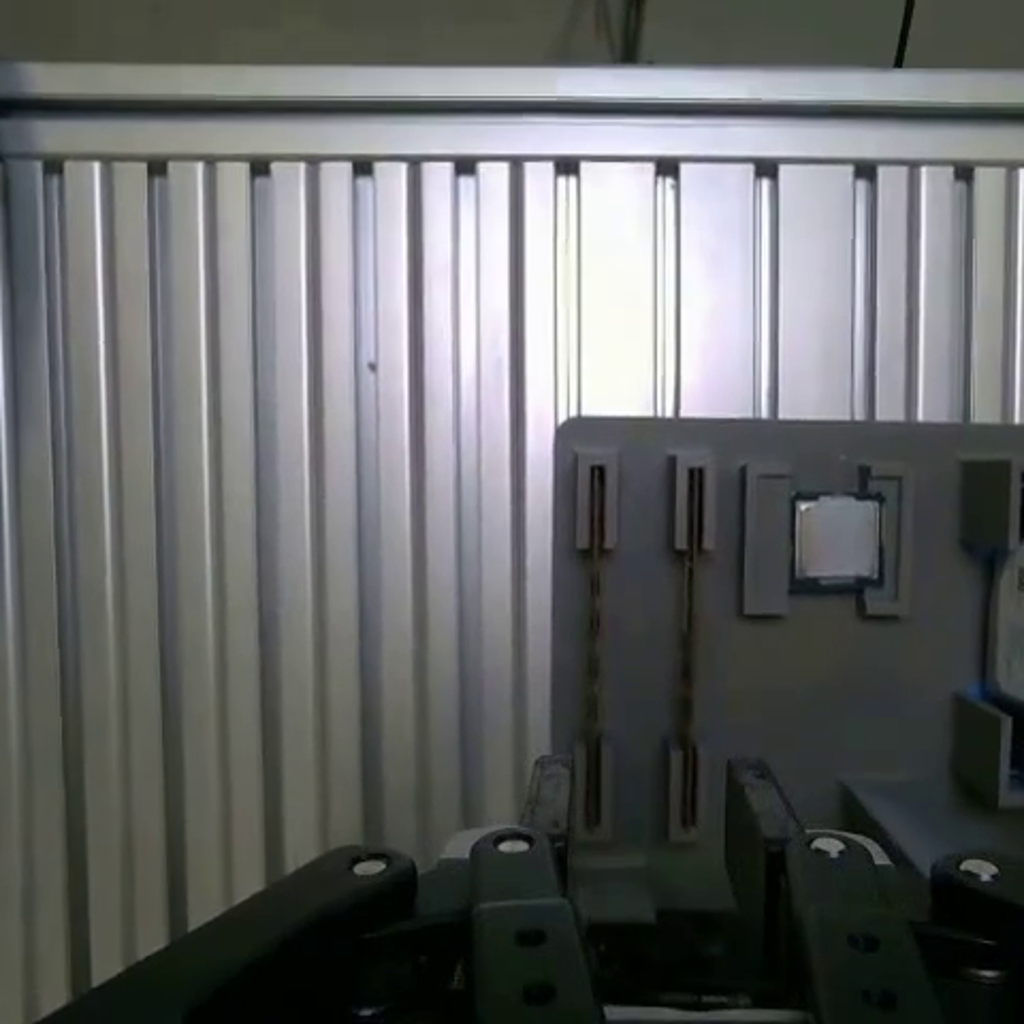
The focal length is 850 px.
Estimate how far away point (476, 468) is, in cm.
33.1
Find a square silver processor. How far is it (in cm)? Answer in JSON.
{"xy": [835, 523], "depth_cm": 31.6}
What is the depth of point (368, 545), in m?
0.33
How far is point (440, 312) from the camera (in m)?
0.33
